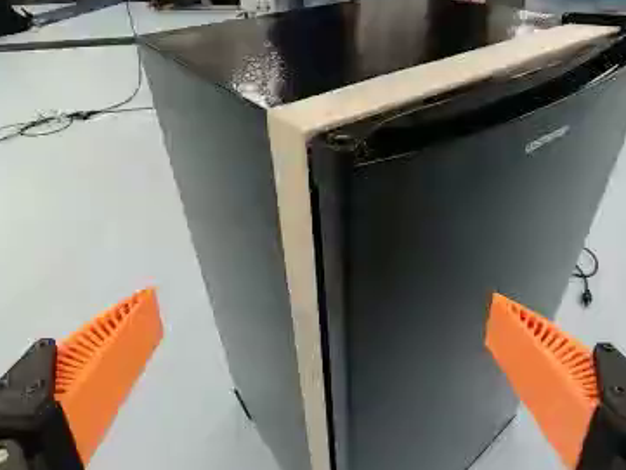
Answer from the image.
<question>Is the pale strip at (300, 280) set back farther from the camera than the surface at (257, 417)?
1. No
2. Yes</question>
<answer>1</answer>
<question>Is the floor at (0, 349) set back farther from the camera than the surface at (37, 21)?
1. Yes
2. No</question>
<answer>2</answer>
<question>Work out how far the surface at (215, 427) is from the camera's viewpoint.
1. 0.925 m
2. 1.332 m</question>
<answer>1</answer>
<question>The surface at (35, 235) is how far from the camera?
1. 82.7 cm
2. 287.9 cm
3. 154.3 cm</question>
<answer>3</answer>
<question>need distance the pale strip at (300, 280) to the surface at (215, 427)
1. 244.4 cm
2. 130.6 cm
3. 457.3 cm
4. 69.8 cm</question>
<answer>4</answer>
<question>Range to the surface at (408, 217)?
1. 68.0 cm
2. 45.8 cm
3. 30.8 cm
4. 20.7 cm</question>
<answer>3</answer>
